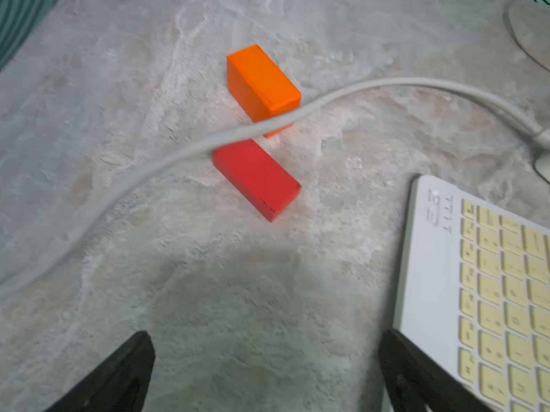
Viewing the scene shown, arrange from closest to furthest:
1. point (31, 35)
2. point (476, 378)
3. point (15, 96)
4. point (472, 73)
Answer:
point (476, 378), point (15, 96), point (31, 35), point (472, 73)

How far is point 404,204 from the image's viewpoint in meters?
0.178

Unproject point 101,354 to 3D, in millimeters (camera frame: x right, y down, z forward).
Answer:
(-96, 77, 122)

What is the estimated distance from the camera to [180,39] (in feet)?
0.715

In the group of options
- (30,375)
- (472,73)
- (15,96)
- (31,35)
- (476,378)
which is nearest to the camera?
(30,375)

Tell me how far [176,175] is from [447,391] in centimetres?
17.0

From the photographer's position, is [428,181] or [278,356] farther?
[428,181]

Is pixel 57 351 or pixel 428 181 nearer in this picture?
pixel 57 351

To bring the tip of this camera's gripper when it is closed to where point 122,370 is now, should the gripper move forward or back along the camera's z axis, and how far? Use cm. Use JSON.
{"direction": "back", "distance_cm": 2.3}

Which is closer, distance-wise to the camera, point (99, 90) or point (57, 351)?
point (57, 351)

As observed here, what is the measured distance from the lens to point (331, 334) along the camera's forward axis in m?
0.139

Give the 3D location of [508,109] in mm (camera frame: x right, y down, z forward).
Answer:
(211, -82, 220)

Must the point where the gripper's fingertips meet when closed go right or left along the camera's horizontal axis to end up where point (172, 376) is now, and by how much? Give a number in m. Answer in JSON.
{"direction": "left", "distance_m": 0.053}

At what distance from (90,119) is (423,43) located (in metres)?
0.334

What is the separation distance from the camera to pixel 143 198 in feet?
0.511

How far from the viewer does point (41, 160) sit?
155 mm

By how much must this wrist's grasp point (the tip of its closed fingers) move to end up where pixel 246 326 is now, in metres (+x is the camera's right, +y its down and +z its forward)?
(-0.013, 0.016, 0.043)

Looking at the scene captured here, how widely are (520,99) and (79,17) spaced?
1.434ft

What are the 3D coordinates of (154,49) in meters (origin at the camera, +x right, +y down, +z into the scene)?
(-0.111, -0.134, 0.208)

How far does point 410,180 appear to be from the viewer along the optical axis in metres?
0.188

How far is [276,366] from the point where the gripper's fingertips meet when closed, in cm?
5.0

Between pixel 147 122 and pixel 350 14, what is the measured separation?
24.9 cm

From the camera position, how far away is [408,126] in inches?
8.29

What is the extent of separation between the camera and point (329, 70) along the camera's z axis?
22.8cm

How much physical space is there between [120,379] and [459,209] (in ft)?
0.737

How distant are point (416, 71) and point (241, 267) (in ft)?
0.823

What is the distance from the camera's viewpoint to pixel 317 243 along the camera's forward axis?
0.159 m
